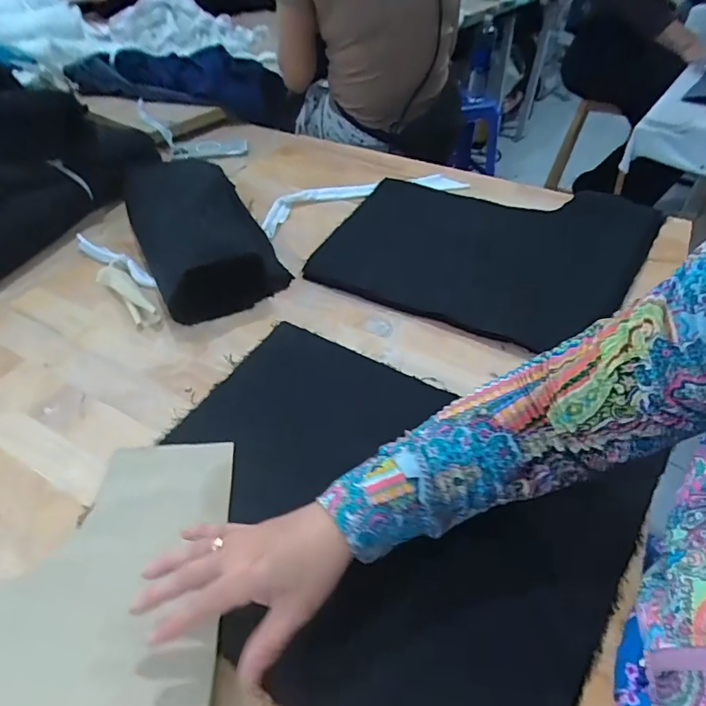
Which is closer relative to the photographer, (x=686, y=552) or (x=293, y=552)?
(x=686, y=552)

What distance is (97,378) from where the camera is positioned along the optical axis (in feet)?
1.873

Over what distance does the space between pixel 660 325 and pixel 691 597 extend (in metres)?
0.148

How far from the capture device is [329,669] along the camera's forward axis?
0.352 metres

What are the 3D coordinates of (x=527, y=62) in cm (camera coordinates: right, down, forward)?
(85.4, -142.2, 237.7)

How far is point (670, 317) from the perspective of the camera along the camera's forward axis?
29.0cm

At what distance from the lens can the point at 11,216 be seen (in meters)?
0.776

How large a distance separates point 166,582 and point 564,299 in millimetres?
870

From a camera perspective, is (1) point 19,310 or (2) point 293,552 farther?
(1) point 19,310

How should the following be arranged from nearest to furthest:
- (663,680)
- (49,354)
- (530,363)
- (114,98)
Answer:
(663,680), (530,363), (49,354), (114,98)

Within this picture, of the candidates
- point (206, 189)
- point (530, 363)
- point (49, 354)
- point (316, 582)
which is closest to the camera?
point (316, 582)

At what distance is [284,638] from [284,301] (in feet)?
1.391

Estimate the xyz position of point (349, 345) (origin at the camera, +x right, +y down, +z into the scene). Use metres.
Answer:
(-0.005, -0.009, 0.599)

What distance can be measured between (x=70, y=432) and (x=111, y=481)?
9.3 centimetres

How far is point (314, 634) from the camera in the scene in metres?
0.364

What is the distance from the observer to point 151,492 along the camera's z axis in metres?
0.455

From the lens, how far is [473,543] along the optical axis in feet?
1.352

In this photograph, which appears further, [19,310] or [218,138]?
[218,138]

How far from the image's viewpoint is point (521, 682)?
355 mm

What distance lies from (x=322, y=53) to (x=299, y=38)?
0.220 ft

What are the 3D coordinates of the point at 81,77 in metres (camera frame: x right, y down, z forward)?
(-0.680, -0.690, 1.214)

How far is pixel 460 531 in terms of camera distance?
41.5 cm

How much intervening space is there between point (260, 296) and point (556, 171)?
1.529 metres
